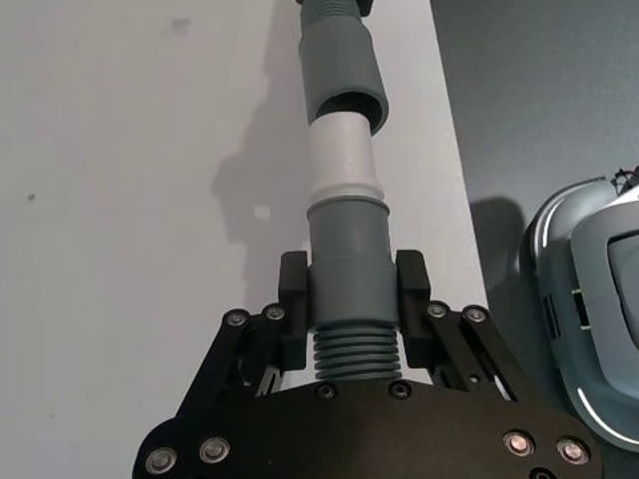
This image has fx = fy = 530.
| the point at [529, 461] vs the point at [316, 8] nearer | point at [529, 461] |
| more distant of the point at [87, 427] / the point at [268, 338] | point at [87, 427] |
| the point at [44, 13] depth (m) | 0.383 |
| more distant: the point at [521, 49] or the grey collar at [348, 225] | point at [521, 49] |
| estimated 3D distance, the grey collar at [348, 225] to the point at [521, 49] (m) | 1.037 |
